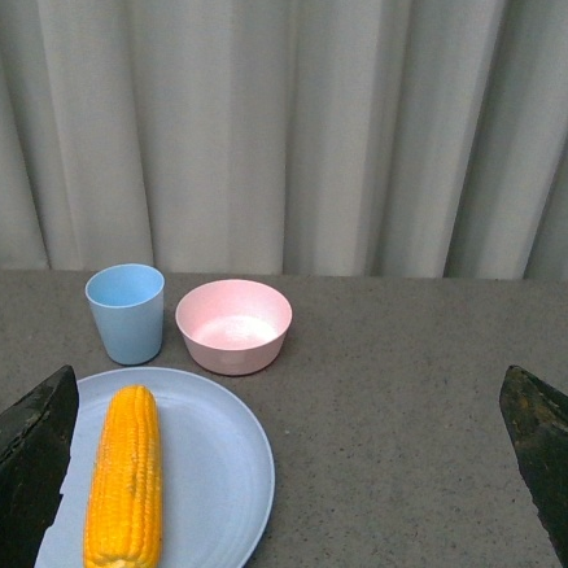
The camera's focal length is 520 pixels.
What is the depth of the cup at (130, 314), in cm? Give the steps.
Real span ~ 6.6 cm
Edges: (94, 314), (162, 314)
Apparent span = 162 - 94 = 68 px
Depth = focal length * real span / apparent span = 520 * 6.6 / 68 = 50.5 cm
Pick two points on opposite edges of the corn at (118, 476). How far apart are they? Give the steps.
Real span ~ 4.7 cm
Edges: (94, 476), (161, 476)
Apparent span = 161 - 94 = 67 px
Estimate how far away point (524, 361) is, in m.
0.53
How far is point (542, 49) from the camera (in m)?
0.54
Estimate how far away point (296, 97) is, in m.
0.59
